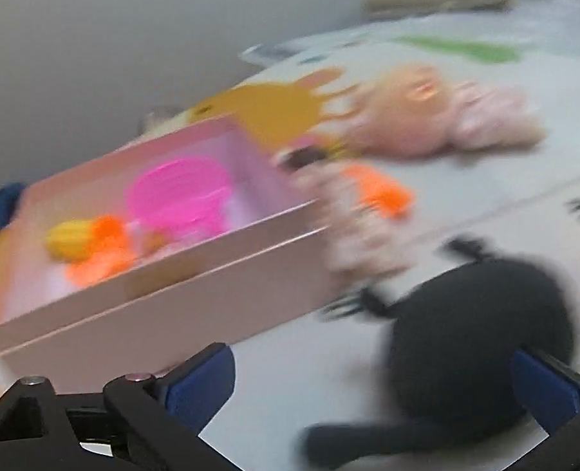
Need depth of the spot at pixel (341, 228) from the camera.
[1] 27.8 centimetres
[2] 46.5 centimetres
1
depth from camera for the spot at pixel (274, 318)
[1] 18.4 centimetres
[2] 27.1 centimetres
2
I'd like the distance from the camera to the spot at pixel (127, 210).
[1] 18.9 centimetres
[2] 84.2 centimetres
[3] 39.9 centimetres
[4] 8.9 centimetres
3
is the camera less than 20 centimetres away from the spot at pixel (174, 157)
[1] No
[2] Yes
1
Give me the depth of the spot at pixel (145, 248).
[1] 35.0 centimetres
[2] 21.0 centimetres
1
